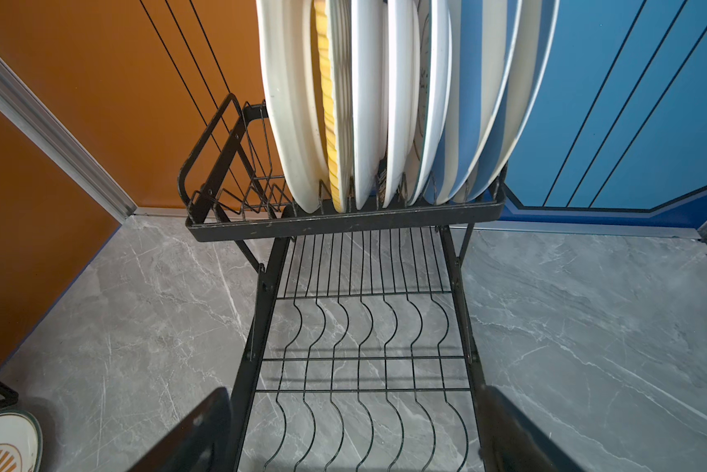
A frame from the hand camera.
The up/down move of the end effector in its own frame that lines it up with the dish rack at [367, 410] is 25.0 cm down.
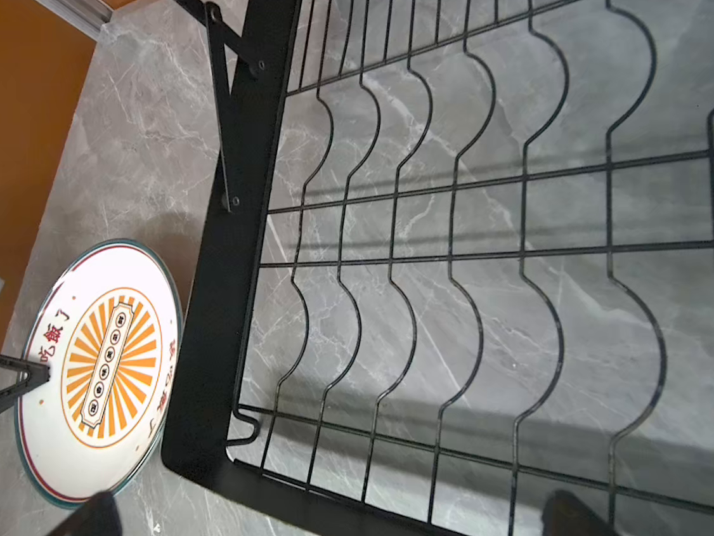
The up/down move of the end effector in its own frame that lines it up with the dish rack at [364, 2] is 11.5 cm up.
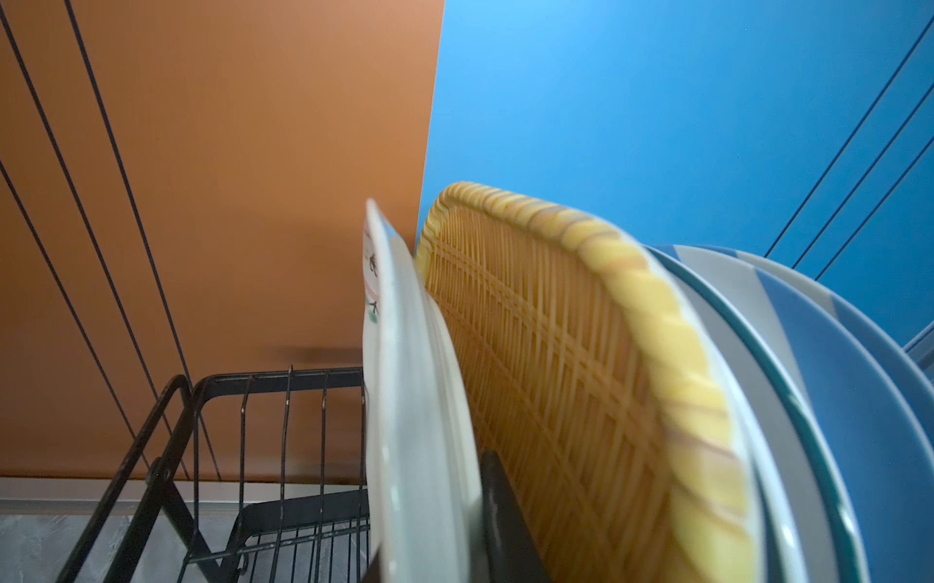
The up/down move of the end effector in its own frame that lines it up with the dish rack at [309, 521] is 26.7 cm down.
